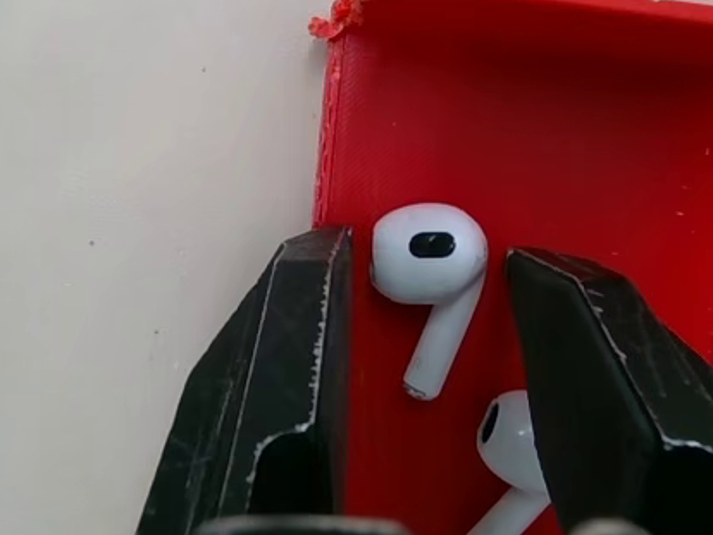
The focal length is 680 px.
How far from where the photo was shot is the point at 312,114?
0.343 ft

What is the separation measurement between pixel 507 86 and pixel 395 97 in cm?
1.7

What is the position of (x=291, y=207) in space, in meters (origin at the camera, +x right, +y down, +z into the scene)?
(-0.010, -0.010, 0.107)

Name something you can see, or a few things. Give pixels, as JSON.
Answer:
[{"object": "tray", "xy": [598, 102]}]

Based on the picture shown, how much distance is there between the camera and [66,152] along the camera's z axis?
0.10 meters

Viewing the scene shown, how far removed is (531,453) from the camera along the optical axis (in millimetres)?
101

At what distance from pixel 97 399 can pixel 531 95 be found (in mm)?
84

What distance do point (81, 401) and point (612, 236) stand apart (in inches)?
3.51

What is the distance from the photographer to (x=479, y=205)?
105mm

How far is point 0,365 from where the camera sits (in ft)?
0.36

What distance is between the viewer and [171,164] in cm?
10.6

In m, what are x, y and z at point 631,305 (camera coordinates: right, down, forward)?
(0.030, 0.004, 0.074)

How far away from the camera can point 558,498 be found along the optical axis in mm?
79

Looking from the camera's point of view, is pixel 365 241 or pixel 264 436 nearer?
pixel 264 436

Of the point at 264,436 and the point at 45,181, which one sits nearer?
the point at 264,436

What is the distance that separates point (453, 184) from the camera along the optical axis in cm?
10.5

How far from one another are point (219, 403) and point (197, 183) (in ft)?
0.17
